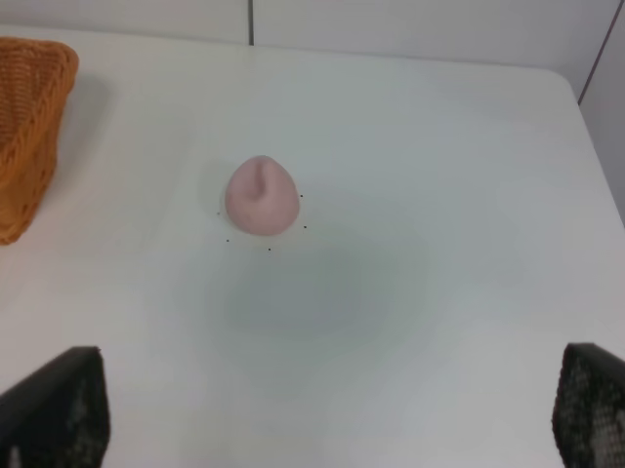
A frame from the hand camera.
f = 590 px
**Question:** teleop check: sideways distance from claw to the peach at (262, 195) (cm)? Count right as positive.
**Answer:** -3.4

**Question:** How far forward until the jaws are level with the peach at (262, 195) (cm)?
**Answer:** 36.6

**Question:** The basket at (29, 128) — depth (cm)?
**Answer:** 44.9

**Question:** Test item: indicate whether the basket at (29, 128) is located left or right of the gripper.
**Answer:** left

